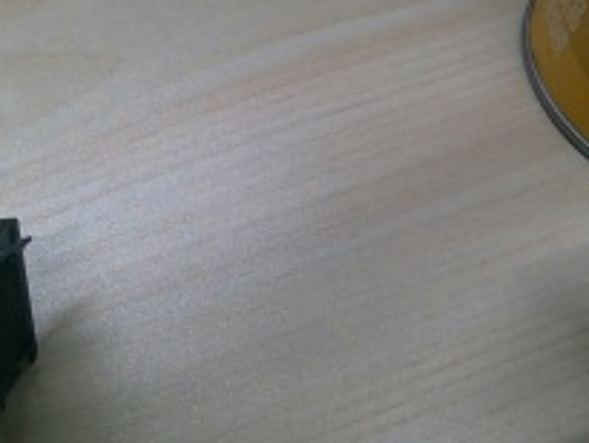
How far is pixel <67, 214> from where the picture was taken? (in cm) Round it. 11
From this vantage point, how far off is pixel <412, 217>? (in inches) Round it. 4
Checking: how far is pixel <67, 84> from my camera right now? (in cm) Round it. 12
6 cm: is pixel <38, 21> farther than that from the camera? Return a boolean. True
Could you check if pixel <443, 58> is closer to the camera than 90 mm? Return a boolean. False
